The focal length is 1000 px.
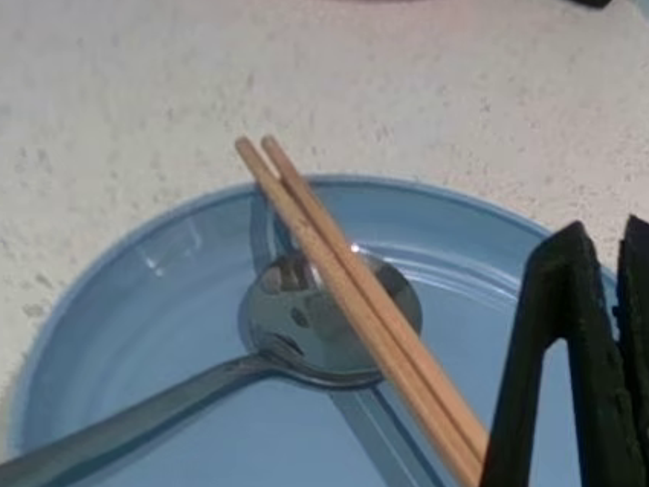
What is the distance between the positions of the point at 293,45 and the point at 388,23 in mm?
53

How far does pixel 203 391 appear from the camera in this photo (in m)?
0.277

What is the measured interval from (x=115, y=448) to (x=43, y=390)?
0.077 ft

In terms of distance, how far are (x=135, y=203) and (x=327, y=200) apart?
60mm

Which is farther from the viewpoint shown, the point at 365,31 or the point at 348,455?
the point at 365,31

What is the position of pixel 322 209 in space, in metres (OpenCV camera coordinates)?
(0.001, -0.010, 0.304)

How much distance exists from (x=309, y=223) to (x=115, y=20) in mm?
143

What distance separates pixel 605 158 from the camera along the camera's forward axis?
41.8 cm

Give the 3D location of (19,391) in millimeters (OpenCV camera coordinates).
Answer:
(-68, 35, 248)

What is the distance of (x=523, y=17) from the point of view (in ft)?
1.588

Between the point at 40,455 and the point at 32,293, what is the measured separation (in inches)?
2.69

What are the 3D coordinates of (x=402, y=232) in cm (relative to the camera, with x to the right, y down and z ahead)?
(2.6, -0.3, 32.6)

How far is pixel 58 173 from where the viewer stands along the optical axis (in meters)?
0.335

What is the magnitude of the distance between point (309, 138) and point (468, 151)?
64 mm

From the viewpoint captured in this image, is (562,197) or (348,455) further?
(562,197)

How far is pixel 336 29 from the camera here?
432 millimetres

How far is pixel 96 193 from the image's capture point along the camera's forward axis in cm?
33.2

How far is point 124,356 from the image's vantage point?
27.3cm

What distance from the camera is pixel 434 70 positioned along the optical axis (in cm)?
43.0

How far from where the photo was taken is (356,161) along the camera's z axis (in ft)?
1.228
